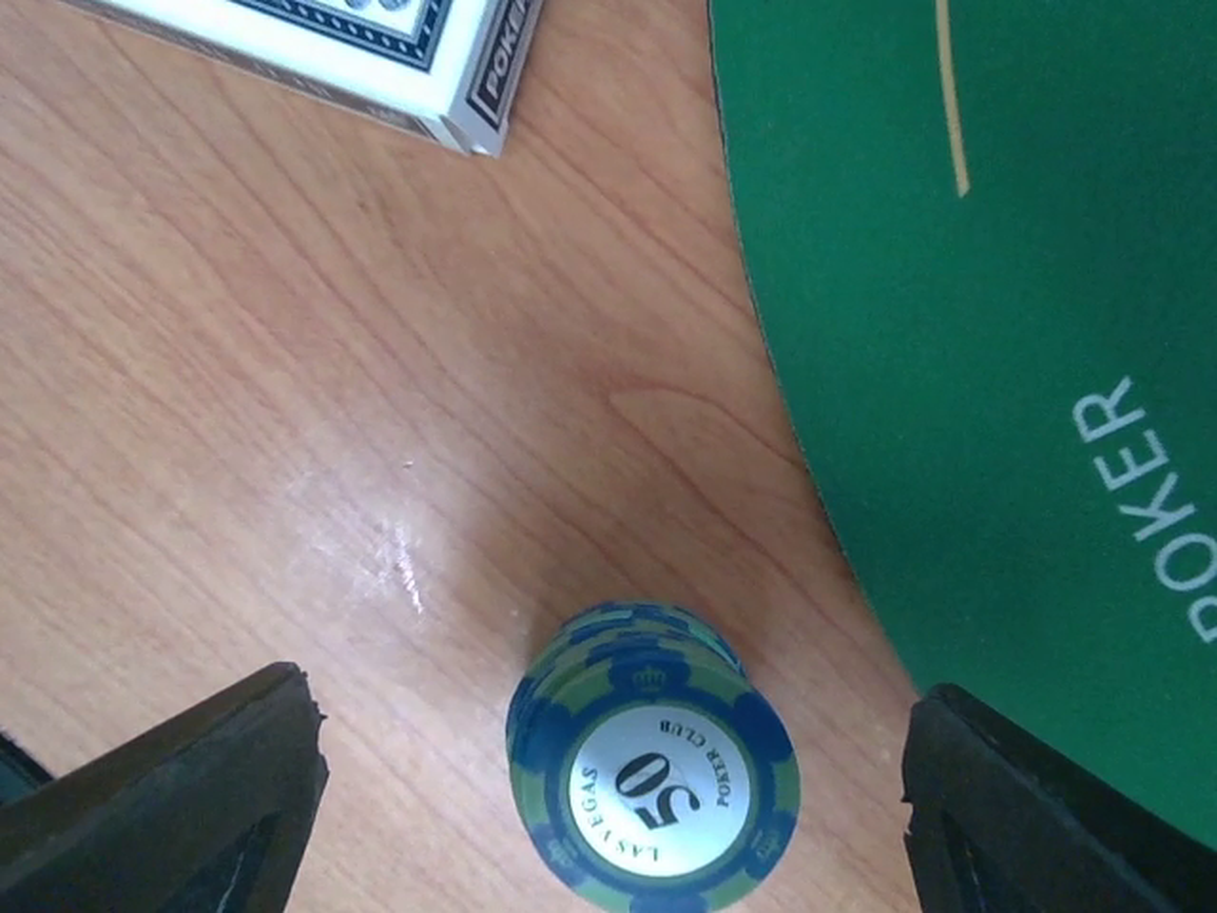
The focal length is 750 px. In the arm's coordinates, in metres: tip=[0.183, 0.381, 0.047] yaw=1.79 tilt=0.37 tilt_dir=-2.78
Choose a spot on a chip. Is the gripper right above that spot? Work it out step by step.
Chip: at (653, 761)
Spot straight below the gripper: (620, 701)
Gap right in the picture ≈ 0.004 m
Gap up in the picture ≈ -0.009 m
Picture right, in the arm's axes = (cos(yaw), sin(yaw)) = (cos(1.79), sin(1.79)) = (-0.217, 0.976)
Picture up, in the arm's axes = (-sin(yaw), cos(yaw)) = (-0.976, -0.217)
Move = gap right × picture right + gap up × picture up = 0.004 × (-0.217, 0.976) + (-0.009) × (-0.976, -0.217) = (0.008, 0.006) m
Target = tip + move = (0.183, 0.381) + (0.008, 0.006) = (0.191, 0.387) m
Length of the move = √(0.008² + 0.006²) = 0.010 m
Lined up (within 0.02 m)? 0.010 < 0.02, so yes
